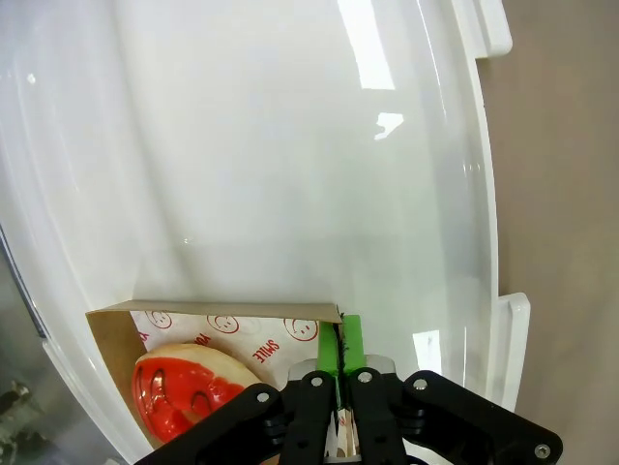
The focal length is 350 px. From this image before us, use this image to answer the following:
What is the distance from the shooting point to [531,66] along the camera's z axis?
119mm

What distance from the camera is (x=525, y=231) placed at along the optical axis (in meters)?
0.14

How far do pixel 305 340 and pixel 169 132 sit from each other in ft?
0.37

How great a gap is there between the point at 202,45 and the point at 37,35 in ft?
0.40

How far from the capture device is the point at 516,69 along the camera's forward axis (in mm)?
120

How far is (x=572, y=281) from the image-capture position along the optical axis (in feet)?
0.49

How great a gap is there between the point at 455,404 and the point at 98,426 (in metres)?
0.29

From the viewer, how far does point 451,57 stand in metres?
0.12

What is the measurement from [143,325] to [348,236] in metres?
0.12

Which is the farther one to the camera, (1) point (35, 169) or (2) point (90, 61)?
(1) point (35, 169)

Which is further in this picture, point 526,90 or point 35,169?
point 35,169

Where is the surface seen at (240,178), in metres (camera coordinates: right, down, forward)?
(-0.030, -0.026, 0.151)

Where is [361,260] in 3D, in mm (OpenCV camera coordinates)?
(24, 10, 156)

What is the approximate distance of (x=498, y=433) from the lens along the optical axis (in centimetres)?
7.2

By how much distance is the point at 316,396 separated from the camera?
9.5cm

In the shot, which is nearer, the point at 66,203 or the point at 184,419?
the point at 184,419

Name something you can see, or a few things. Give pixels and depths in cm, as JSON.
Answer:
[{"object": "red-glazed donut", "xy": [185, 388], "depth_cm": 14.7}, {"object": "cardboard donut tray", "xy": [214, 308], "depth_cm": 16.8}]

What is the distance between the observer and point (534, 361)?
17.0cm
